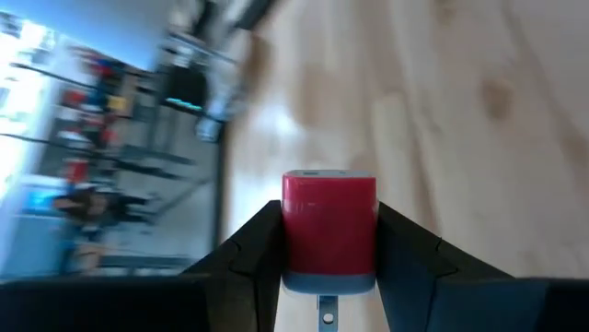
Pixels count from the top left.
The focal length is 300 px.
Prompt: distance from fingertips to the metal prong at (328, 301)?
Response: About 2.8cm.

